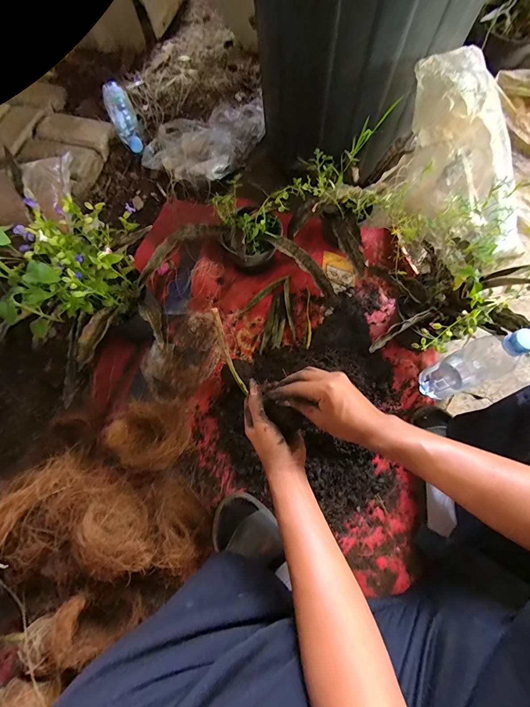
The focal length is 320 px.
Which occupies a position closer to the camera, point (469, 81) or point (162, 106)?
point (469, 81)

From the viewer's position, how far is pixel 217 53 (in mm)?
1061

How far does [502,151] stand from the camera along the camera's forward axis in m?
0.60

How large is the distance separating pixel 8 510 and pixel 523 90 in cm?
152.1

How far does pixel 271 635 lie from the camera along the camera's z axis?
0.29 m

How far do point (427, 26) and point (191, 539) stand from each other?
0.90 m

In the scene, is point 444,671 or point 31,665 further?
point 31,665

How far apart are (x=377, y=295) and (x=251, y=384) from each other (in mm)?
461

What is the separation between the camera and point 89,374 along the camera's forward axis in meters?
0.70

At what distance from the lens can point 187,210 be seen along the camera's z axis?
2.636ft

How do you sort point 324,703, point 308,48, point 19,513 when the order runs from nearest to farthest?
point 324,703, point 19,513, point 308,48

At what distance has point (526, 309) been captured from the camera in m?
0.72

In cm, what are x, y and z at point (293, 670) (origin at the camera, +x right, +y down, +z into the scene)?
(2.5, 27.5, 27.5)

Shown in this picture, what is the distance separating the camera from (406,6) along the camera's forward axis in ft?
1.54

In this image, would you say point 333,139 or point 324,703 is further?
point 333,139

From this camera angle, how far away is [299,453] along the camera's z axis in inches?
16.38

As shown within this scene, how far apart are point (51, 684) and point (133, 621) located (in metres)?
0.14

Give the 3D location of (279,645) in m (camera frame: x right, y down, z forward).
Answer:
(0.013, 0.263, 0.285)

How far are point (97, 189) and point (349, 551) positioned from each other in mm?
1040

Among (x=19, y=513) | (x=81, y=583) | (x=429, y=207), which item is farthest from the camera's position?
(x=429, y=207)

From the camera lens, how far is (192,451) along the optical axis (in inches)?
23.76

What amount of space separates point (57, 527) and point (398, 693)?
0.47 metres

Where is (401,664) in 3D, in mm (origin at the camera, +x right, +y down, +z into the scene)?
(134, 305, 310)
